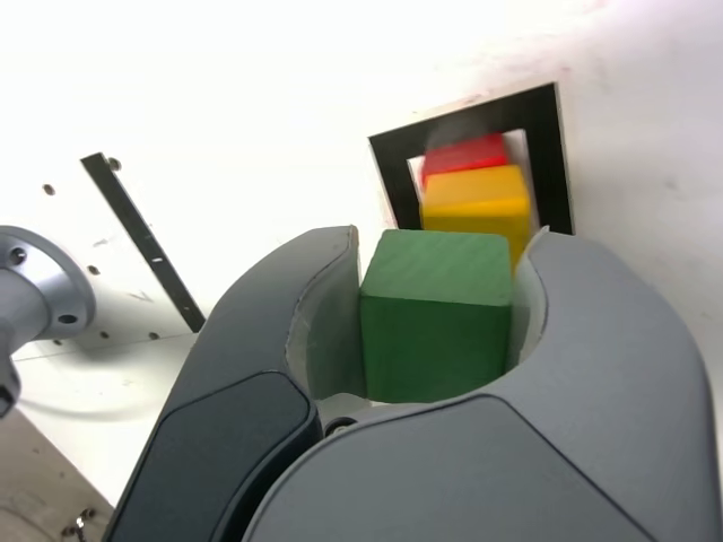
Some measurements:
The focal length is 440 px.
Based on this photo, what's the distance between the surface at (221,169) and the red cube at (464,154) (mm)? Reply in plain English.
Roughly 147 mm in a straight line.
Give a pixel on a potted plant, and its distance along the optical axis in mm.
This image doesn't seem to have a potted plant in it.
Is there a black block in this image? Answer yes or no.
no
Estimate the extra distance from the camera to the surface at (71,281) compared with the surface at (460,31). (Unit: mm) Reply in plain English.
Looks like 132 mm.
